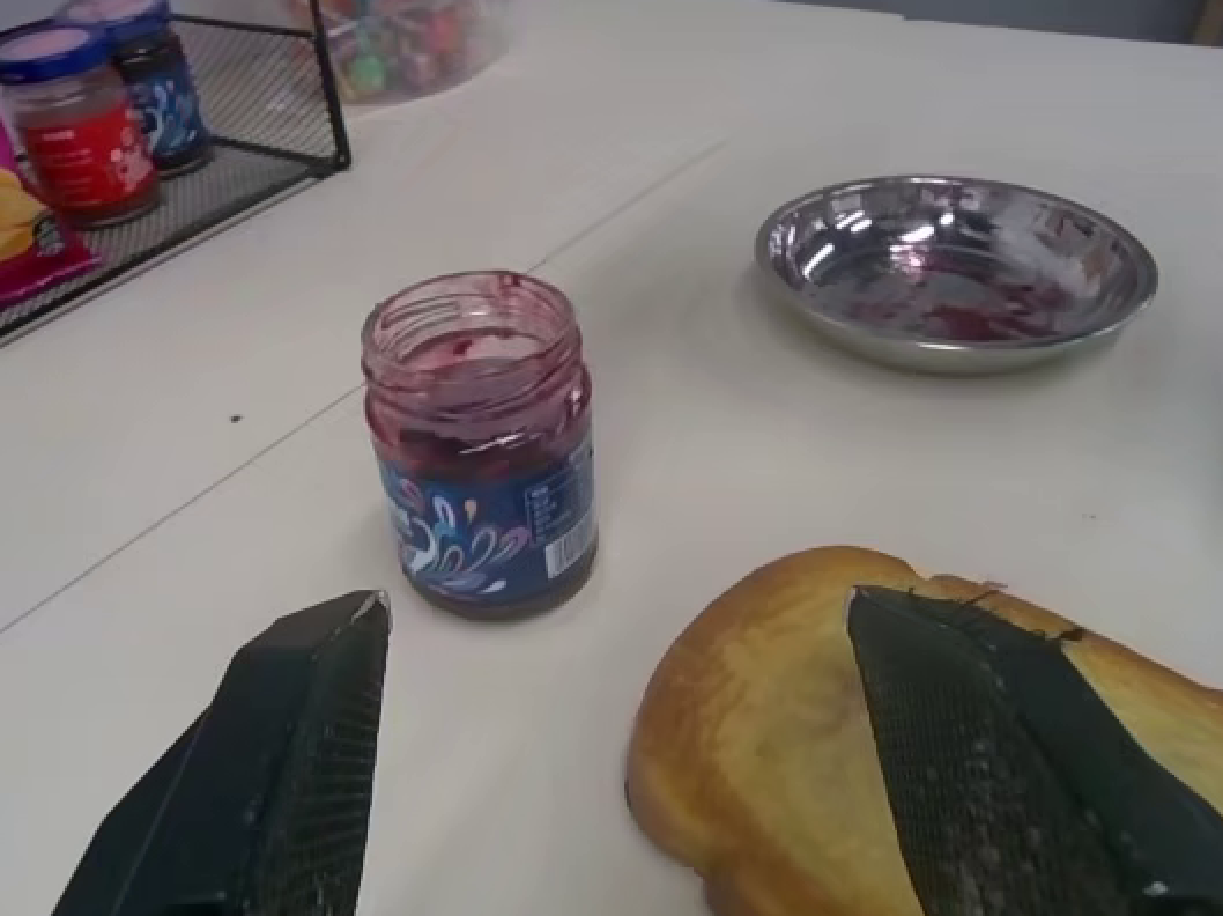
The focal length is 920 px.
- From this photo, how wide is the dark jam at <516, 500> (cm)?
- Approx. 5.2 cm
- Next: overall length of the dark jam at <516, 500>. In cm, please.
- Approx. 8.8 cm
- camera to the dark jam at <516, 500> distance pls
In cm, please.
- Approx. 21.9 cm
